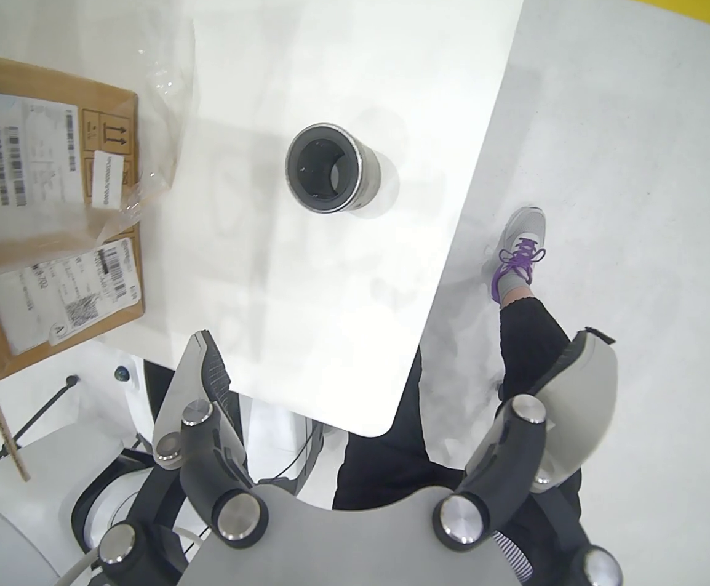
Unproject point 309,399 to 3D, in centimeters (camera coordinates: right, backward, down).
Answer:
(-5.0, -32.8, 11.8)

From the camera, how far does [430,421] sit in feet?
3.145

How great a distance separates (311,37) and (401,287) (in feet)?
0.693

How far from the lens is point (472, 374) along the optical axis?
903mm

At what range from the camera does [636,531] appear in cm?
93.2

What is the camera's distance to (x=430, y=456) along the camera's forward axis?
976 millimetres

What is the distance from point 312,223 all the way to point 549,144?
759 millimetres

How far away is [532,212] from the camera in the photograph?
29.63 inches

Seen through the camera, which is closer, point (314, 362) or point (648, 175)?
point (314, 362)

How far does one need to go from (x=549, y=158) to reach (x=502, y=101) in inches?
7.24

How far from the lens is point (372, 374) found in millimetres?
301

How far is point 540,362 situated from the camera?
1.597 ft

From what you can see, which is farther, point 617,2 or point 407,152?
point 617,2

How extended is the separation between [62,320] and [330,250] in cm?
24.3

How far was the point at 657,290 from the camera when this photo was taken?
0.762 metres

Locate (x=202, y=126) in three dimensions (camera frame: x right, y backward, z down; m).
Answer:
(-0.136, -0.262, -0.147)

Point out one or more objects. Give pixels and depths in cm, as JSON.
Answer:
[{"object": "cylinder", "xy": [330, 167], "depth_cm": 23.5}]

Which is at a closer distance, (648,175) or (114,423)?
(648,175)
